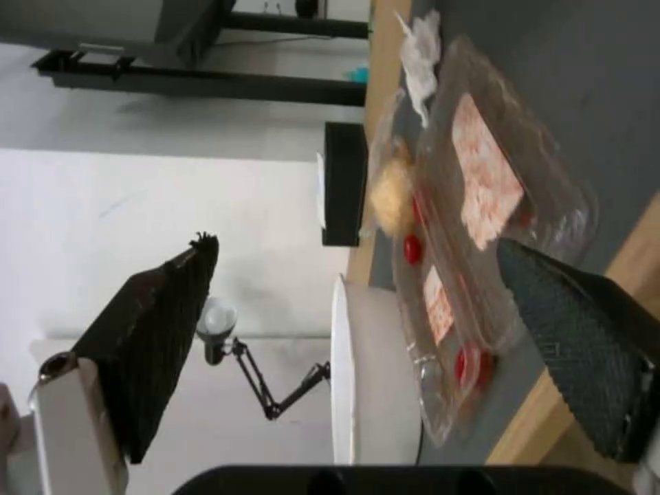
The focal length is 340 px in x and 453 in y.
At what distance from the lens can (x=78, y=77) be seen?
34.16 inches

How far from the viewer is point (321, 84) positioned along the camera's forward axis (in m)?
0.94

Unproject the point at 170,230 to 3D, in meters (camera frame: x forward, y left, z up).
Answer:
(0.978, 0.467, 0.031)

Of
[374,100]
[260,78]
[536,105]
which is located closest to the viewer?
[536,105]

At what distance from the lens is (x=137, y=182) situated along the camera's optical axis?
895 millimetres

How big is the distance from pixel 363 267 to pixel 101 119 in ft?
2.59

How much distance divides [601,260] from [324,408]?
4.283ft

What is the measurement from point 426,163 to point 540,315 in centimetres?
28.6

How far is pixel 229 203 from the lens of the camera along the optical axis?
37.12 inches

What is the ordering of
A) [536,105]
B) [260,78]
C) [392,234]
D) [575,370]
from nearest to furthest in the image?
[575,370]
[536,105]
[392,234]
[260,78]

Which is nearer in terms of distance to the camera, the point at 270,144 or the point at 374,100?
the point at 374,100

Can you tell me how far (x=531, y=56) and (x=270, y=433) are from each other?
4.589 ft

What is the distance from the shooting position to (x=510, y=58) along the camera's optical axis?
9.58 inches

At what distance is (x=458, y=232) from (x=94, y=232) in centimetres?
103.3

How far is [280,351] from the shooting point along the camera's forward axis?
4.038 ft

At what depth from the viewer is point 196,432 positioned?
1.33m

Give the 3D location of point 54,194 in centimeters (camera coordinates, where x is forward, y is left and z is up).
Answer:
(90.4, 74.3, 10.2)

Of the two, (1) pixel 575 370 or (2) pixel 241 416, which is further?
(2) pixel 241 416

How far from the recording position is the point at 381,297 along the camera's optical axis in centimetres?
45.6

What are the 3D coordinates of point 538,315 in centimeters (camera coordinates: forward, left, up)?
(10.0, -6.2, -1.6)

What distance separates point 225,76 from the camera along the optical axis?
2.973 feet

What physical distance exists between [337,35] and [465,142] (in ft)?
4.04

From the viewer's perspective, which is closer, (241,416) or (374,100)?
(374,100)
